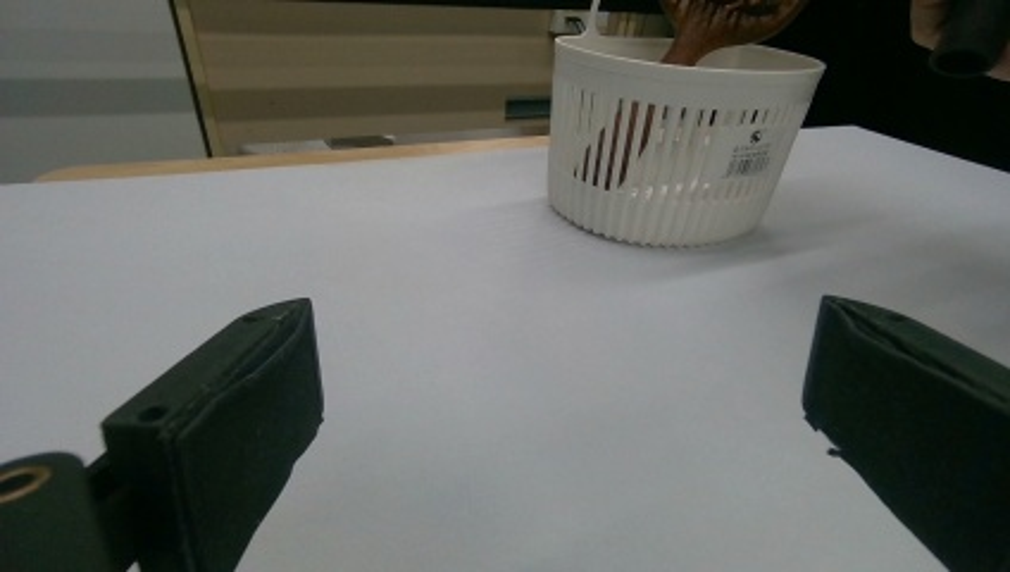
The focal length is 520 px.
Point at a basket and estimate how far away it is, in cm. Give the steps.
Location: (665, 179)
Endpoints: (551, 106), (781, 166)
Size in pixels = √((781 − 551)² + (166 − 106)²) = 238 px
Physical size ≈ 13.8 cm
Distance = focal length × physical size / size in pixels = 520 × 13.8 / 238 = 30.2 cm
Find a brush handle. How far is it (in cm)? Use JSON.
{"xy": [684, 41], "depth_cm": 30.4}
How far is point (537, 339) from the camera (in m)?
0.225
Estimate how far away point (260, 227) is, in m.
0.297
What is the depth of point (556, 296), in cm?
25.6
